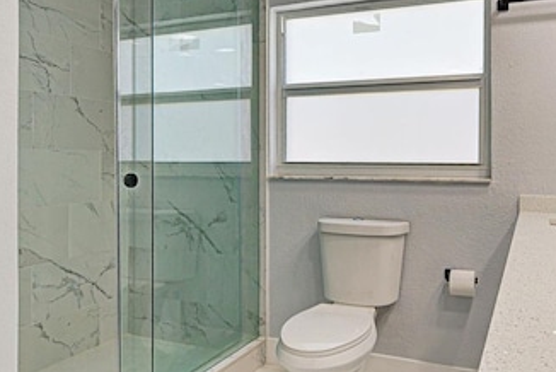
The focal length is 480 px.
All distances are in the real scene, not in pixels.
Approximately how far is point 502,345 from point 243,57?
6.99 ft

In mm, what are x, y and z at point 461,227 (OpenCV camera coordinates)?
(852, 191, 2126)

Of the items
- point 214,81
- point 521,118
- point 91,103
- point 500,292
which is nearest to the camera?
point 500,292

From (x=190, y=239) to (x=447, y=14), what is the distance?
1.61m

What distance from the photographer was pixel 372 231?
216 centimetres

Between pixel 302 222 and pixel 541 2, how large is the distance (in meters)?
1.53

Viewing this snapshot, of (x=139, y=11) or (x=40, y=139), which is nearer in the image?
(x=139, y=11)

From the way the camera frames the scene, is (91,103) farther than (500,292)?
Yes

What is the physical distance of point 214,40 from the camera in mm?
2322

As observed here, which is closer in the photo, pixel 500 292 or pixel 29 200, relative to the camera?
pixel 500 292

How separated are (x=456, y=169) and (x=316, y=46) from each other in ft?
3.21

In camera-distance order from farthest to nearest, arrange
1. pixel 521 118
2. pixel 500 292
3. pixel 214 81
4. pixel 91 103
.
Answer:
pixel 91 103 → pixel 214 81 → pixel 521 118 → pixel 500 292

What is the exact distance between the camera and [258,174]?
2629 mm

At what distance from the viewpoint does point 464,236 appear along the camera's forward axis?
6.95ft

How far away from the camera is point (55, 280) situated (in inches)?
104

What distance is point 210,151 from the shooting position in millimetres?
2348

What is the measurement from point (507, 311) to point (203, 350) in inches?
72.1

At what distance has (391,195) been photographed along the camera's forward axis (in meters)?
2.28

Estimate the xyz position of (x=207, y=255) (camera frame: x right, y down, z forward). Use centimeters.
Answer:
(-32, 32, 239)

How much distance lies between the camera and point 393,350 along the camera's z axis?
2.31m

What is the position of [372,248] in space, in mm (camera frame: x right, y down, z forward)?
(446, 282, 2179)

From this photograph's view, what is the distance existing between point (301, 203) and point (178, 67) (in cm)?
90

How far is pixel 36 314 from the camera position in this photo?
101 inches
